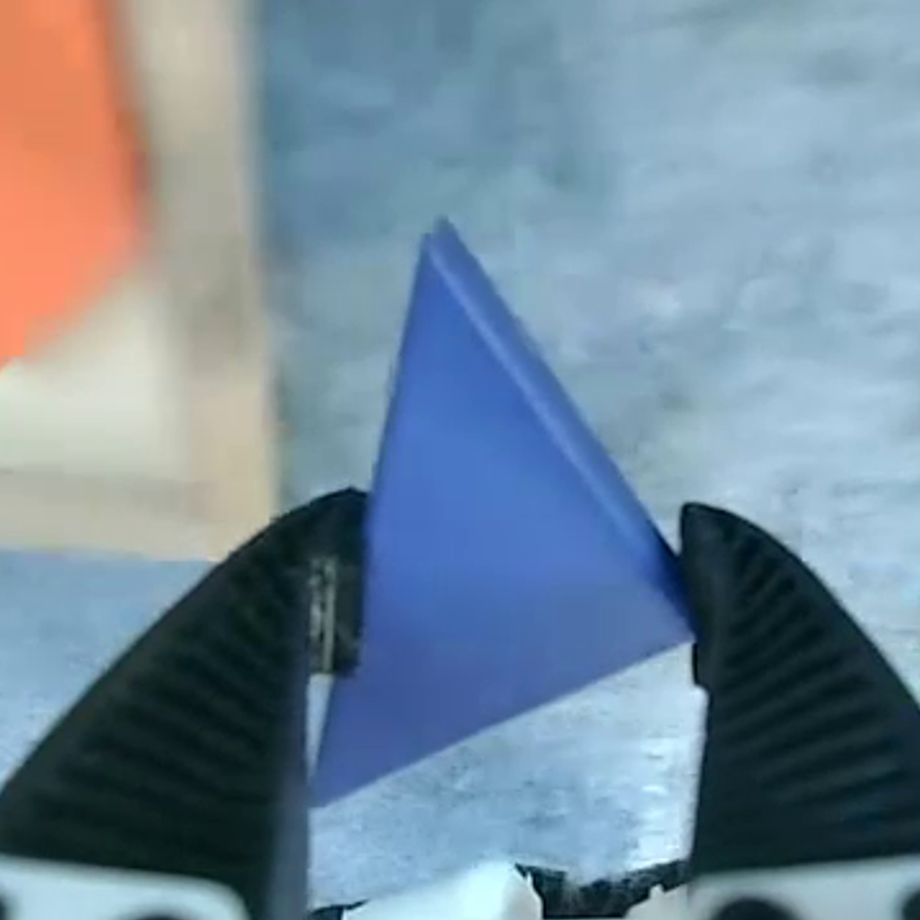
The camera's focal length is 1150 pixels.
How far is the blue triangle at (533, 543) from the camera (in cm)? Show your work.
Real size: about 3.2 cm
Opposite edges: (370, 511), (679, 573)
Size in the image = sqrt((679 - 370)^2 + (573 - 511)^2) = 315 px
Distance = focal length * real size / size in the image = 1150 * 3.2 / 315 = 11.7 cm
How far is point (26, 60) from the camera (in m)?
0.116
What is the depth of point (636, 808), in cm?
23.7
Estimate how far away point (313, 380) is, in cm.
15.8
